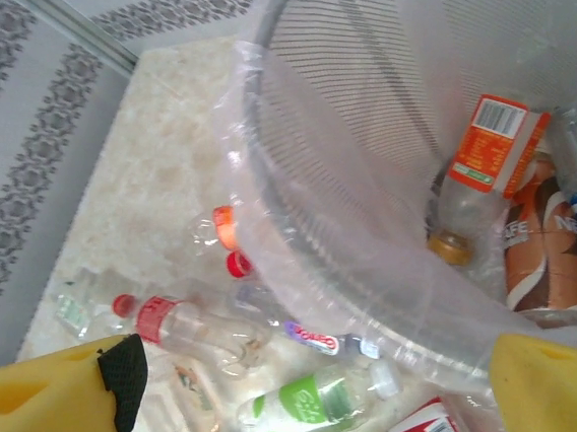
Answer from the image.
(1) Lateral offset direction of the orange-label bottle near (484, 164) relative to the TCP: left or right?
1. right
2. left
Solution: 1
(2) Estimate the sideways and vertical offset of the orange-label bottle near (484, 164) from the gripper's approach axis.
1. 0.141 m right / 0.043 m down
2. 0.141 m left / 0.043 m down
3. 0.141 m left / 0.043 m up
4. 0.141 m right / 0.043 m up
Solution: 1
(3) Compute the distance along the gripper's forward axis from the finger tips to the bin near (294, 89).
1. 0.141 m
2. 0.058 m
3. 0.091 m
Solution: 1
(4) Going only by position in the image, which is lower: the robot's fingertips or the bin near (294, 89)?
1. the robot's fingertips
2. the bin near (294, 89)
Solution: 1
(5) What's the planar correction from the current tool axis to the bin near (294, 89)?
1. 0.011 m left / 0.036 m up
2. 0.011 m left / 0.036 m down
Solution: 1
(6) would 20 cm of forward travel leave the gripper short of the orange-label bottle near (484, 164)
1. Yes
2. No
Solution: 1
